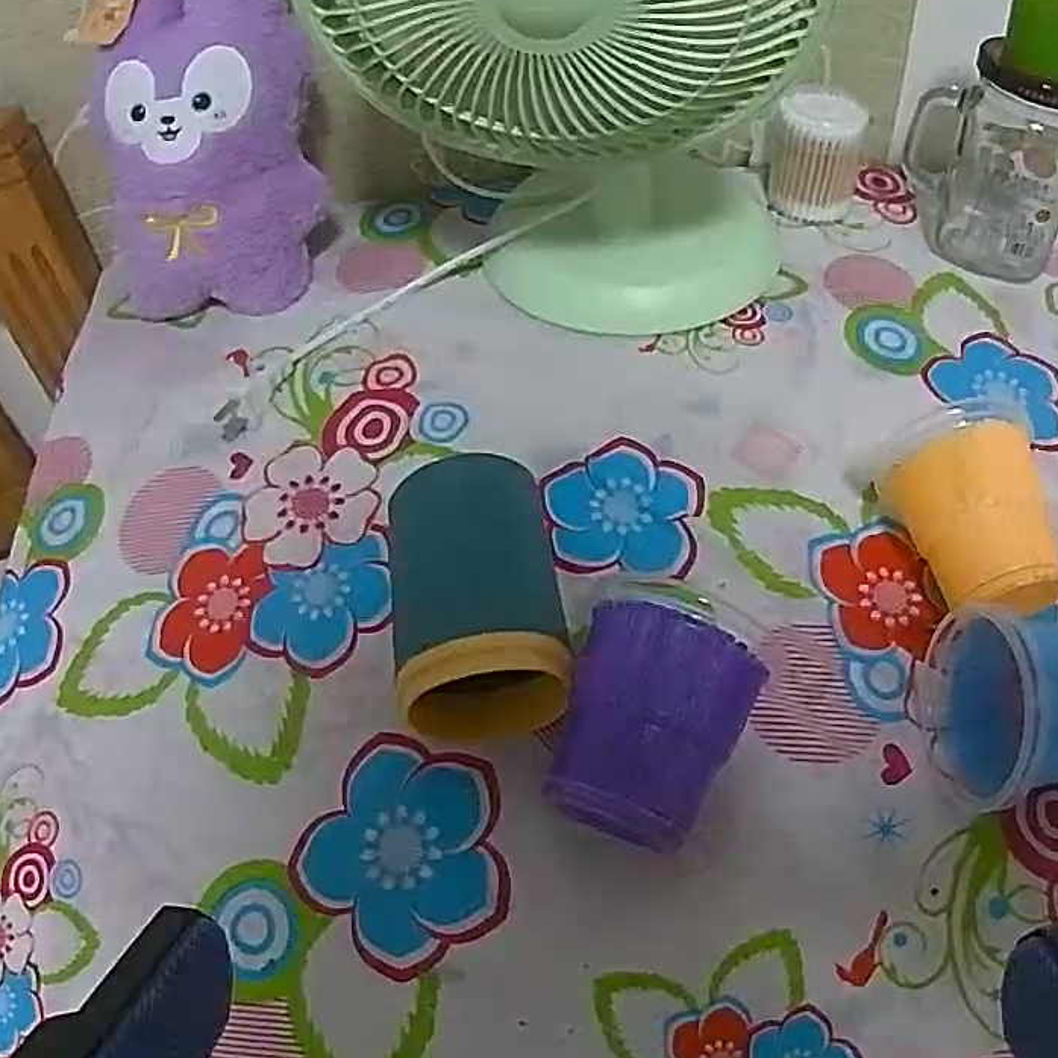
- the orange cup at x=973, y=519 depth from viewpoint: 0.36 m
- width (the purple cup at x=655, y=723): 0.06 m
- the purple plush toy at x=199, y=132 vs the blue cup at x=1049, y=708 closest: the blue cup
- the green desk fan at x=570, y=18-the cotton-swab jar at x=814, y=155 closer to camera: the green desk fan
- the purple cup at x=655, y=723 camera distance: 0.32 m
